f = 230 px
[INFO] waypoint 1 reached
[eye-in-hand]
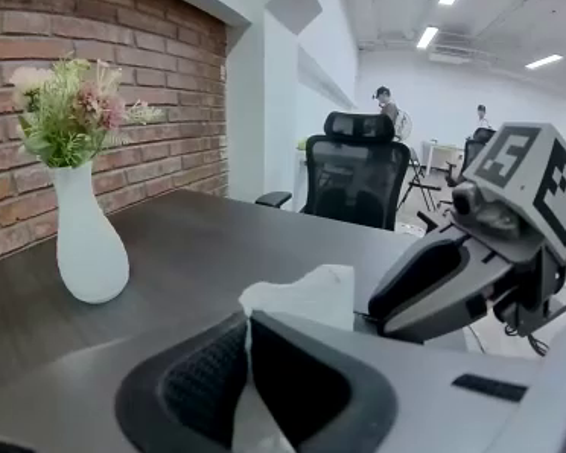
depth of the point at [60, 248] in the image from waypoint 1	0.22 metres.
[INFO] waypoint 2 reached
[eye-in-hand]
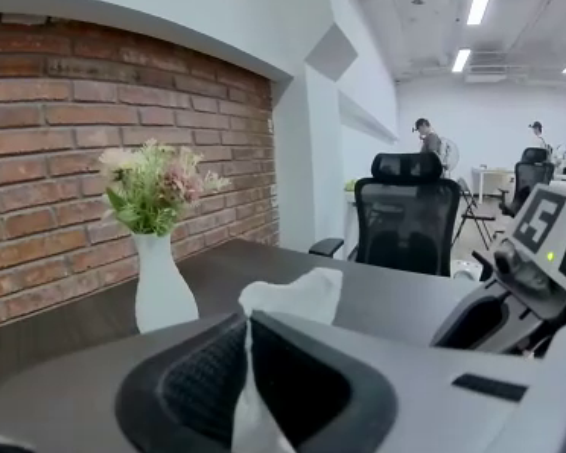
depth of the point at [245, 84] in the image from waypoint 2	0.85 metres.
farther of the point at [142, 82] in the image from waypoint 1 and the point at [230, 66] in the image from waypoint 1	The point at [230, 66] in the image from waypoint 1.
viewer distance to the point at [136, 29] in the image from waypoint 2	0.38 metres.
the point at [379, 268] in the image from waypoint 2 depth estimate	0.61 metres.
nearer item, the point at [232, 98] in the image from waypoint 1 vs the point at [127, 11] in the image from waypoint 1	The point at [127, 11] in the image from waypoint 1.
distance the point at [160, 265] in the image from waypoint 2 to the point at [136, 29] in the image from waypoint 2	0.60 metres.
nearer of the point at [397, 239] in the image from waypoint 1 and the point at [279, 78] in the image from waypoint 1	The point at [397, 239] in the image from waypoint 1.
